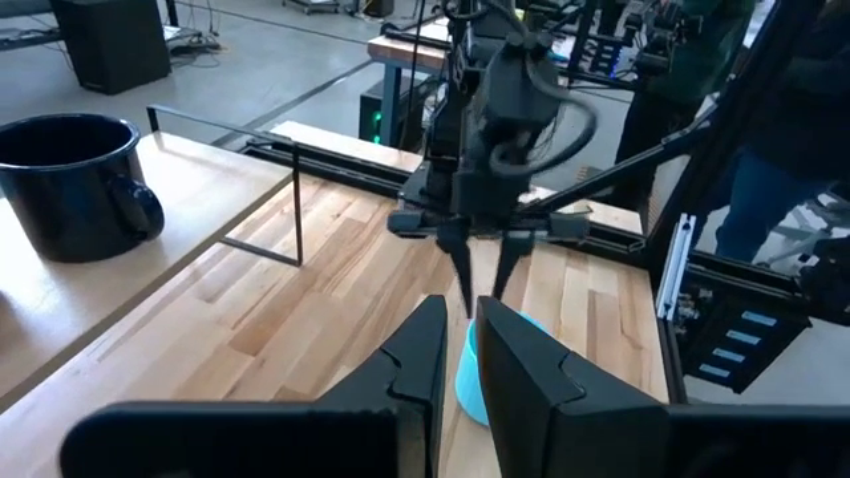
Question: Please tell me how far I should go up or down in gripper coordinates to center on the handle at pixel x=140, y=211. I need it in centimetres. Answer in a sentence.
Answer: For the arm to point straight at the handle at pixel x=140, y=211, its up/down shift in the end effector's frame is 3.6 cm down.

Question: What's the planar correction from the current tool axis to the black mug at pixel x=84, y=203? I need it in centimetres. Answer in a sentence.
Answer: Aligning the claw with the black mug at pixel x=84, y=203 in gripper coordinates takes 27.0 cm left and 2.7 cm down.

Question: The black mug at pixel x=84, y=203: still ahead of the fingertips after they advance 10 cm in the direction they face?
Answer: yes

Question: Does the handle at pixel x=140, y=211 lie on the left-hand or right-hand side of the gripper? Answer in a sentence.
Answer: In the photo, the handle at pixel x=140, y=211 is found to the left of the gripper.

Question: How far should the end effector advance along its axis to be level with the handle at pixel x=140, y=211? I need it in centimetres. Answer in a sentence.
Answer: The handle at pixel x=140, y=211 lies ahead of the gripper tips, along the gripper axis, by 22.7 cm.

